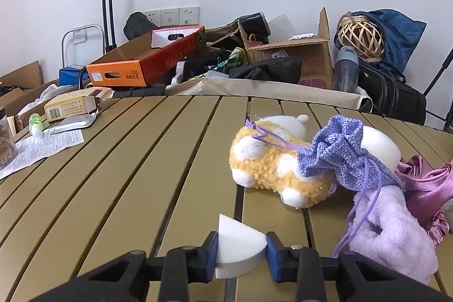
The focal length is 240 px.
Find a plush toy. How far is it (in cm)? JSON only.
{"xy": [259, 164], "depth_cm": 20.2}
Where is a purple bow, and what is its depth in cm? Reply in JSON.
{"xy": [429, 187], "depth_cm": 14.4}
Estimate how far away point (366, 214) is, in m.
0.132
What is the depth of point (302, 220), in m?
0.200
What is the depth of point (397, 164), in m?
0.174
